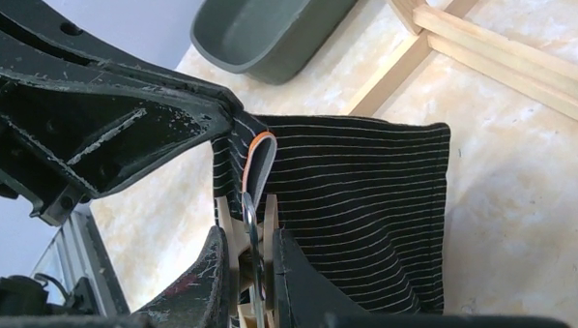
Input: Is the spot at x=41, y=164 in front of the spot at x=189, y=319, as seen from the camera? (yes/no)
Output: no
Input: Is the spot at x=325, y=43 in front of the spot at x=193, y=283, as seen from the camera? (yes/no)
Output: no
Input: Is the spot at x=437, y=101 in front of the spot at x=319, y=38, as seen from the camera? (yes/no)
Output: yes
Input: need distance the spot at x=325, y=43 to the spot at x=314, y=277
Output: 44.2 cm
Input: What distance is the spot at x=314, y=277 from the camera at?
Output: 9.7 cm
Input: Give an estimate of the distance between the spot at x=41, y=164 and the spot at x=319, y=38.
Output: 36.7 cm
